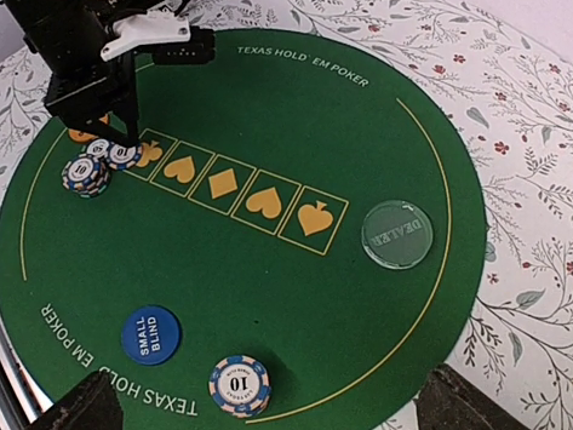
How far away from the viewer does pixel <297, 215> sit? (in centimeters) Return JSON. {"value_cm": 35.4}
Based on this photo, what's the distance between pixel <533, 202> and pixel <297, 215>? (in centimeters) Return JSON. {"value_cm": 23.0}
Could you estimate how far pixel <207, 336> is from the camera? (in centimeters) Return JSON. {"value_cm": 30.4}
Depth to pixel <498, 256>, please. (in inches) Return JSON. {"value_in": 12.9}
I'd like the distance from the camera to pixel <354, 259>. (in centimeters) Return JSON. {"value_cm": 33.2}
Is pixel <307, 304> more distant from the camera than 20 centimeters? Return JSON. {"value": true}
